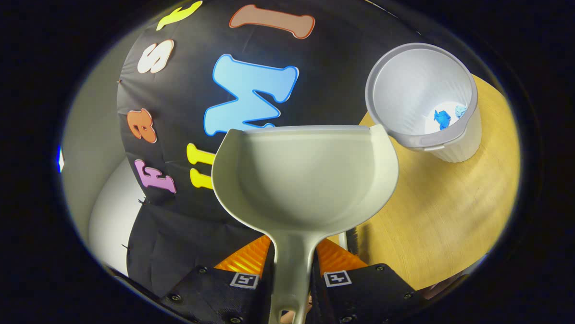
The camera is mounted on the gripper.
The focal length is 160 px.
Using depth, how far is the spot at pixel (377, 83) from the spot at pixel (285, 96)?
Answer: Somewhere around 0.333 meters.
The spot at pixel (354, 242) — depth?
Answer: The spot at pixel (354, 242) sits about 0.557 meters away.
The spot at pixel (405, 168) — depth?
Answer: It's 0.374 meters away.
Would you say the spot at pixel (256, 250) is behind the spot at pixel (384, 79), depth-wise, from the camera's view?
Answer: No
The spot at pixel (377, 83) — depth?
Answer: Somewhere near 0.255 meters.
